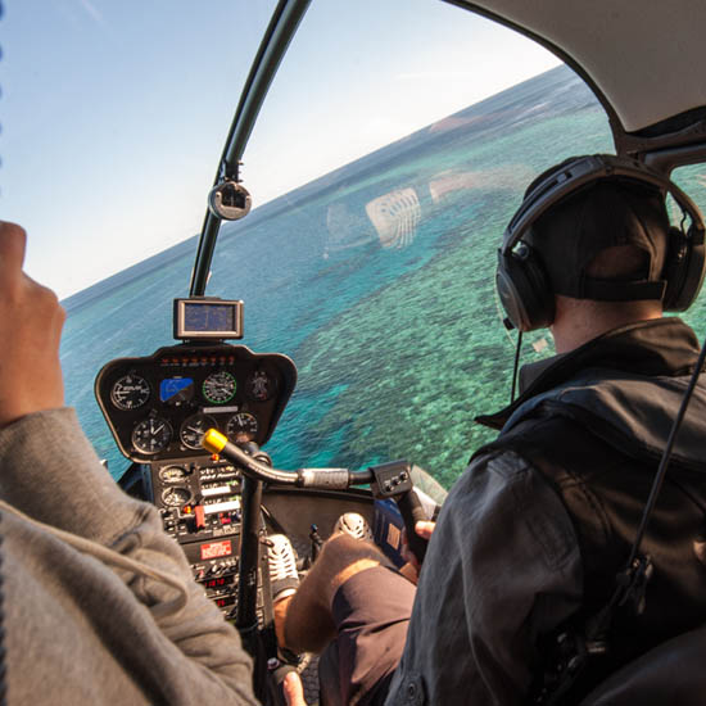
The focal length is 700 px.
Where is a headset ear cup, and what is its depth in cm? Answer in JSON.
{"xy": [525, 292], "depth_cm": 71.7}
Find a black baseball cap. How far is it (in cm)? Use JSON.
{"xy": [600, 227], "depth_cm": 67.4}
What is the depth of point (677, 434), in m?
0.54
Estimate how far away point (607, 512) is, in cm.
54.6
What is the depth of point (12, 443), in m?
0.36
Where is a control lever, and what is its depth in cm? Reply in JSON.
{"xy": [336, 480], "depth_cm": 104.8}
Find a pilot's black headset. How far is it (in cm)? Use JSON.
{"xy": [566, 182], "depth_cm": 67.1}
